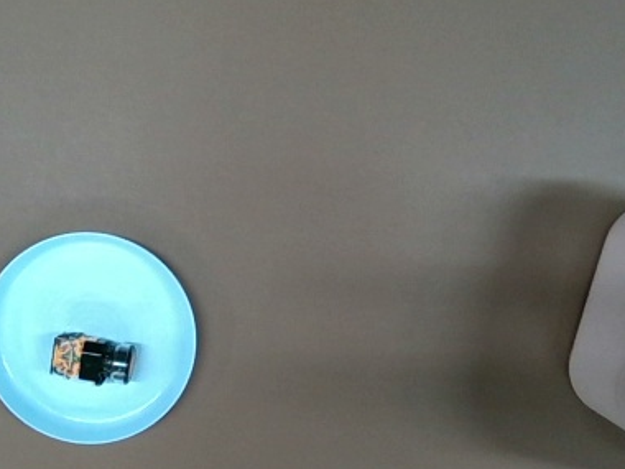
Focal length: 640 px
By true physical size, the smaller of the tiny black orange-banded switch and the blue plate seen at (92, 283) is the tiny black orange-banded switch.
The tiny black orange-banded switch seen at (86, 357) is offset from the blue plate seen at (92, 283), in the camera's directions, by 1 millimeter left, 62 millimeters down and 20 millimeters back.
